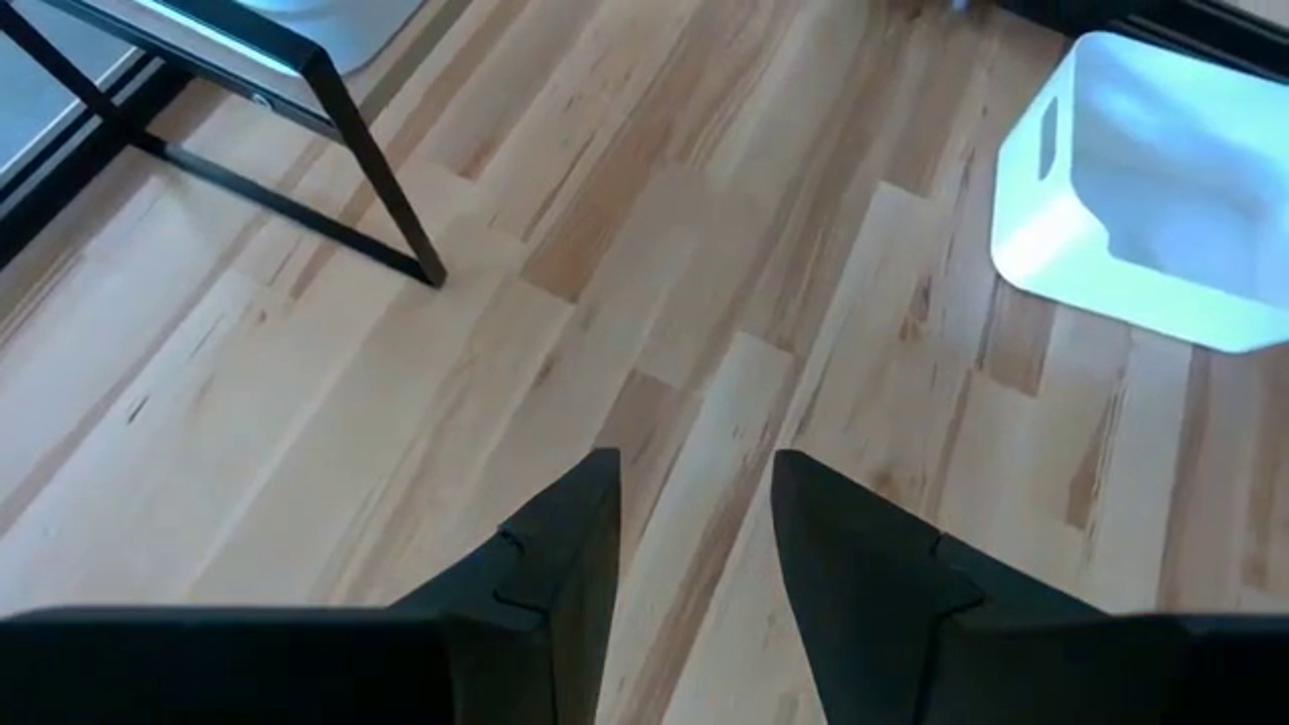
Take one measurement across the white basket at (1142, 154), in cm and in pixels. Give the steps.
Real size ≈ 16.2 cm
Opposite edges: (1121, 318), (1199, 60)
Size in the image = sqrt((1199 - 1121)^2 + (318 - 60)^2) = 270 px
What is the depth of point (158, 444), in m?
0.321
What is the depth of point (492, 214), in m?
0.388
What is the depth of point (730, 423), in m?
0.359
